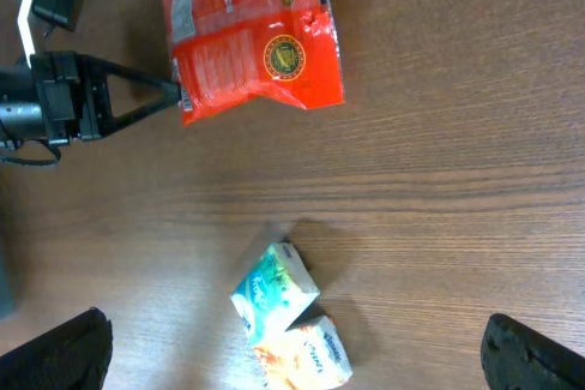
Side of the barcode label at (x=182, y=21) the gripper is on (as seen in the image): right
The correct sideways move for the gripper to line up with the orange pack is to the left.
